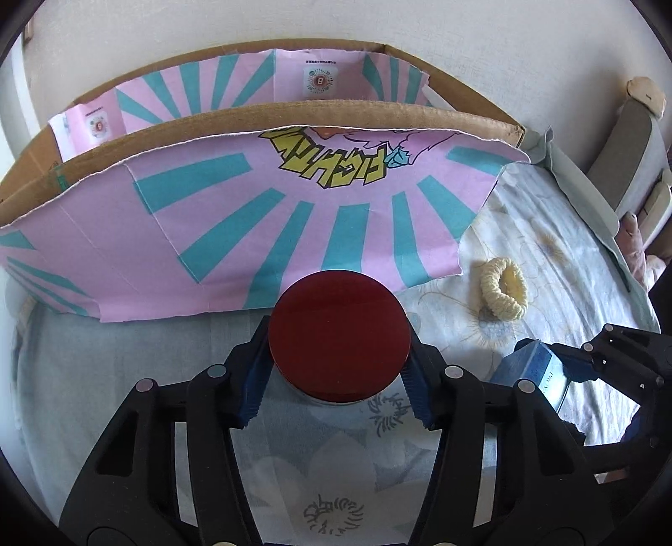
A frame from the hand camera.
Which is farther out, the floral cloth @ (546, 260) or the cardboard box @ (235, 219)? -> the floral cloth
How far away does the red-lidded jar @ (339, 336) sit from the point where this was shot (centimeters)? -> 9.2 centimeters
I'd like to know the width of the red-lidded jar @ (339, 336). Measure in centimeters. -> 5.4 centimeters
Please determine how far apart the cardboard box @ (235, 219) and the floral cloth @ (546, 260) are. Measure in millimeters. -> 265 millimeters
